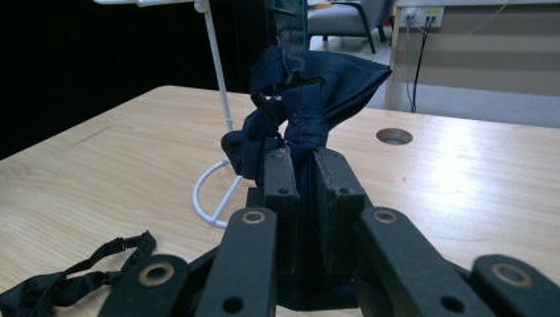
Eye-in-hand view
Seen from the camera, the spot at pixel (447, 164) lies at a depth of 0.345 meters.
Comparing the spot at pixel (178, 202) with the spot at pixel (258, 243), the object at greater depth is the spot at pixel (178, 202).
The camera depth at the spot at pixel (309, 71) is 0.131 meters.
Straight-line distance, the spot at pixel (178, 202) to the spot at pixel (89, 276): 0.117 meters.
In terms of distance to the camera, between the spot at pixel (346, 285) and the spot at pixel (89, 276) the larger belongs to the spot at pixel (89, 276).
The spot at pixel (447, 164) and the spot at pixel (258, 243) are 0.351 meters apart.
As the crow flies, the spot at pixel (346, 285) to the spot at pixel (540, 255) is 0.240 meters.
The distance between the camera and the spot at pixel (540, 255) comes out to 0.236 meters.
